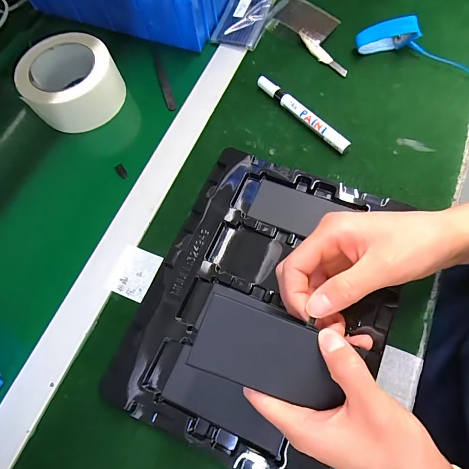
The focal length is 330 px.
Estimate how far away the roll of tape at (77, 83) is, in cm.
41.5
